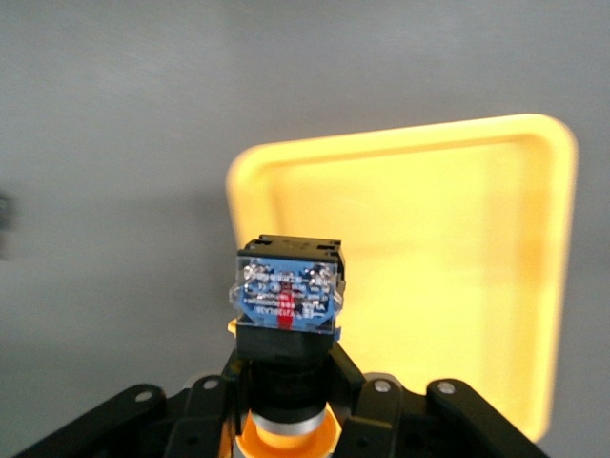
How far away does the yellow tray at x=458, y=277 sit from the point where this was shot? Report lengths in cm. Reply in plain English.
The yellow tray at x=458, y=277 has a depth from the camera of 34.0cm.

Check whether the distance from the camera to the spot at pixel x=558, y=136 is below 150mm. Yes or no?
no

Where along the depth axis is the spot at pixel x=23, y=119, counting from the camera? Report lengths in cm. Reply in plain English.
From the lens, the spot at pixel x=23, y=119 is about 33.8cm away.

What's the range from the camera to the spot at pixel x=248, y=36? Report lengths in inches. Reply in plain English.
From the viewpoint of this photo, the spot at pixel x=248, y=36 is 11.5in away.

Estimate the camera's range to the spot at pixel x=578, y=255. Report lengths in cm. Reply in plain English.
Relative to the camera, the spot at pixel x=578, y=255 sits at a depth of 32.4cm.

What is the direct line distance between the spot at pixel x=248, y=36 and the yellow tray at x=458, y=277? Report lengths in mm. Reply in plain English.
Straight-line distance, the spot at pixel x=248, y=36 to the yellow tray at x=458, y=277: 276mm.

